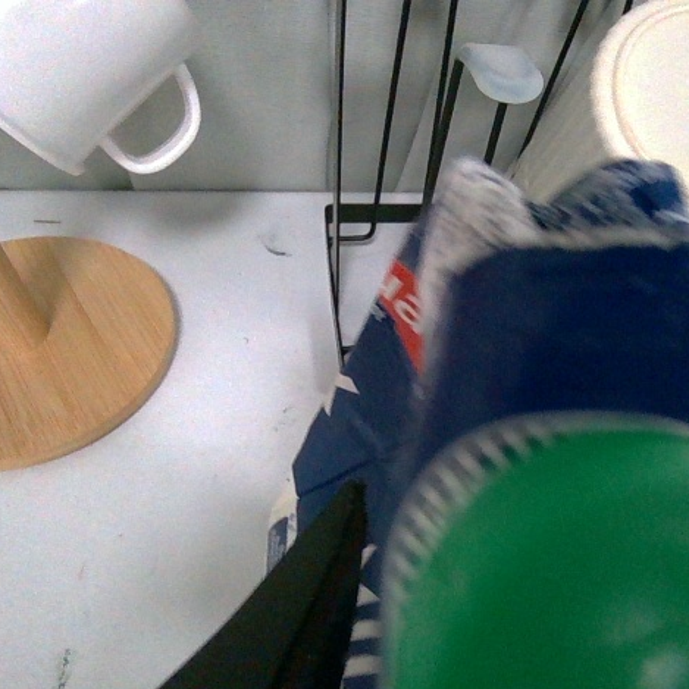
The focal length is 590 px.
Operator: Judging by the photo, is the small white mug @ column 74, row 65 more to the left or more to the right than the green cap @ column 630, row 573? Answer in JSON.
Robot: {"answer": "left"}
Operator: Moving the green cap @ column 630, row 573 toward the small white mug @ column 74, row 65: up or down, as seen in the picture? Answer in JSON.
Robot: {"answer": "up"}
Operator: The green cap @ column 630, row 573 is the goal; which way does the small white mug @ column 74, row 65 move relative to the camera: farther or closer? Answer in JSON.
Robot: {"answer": "closer"}
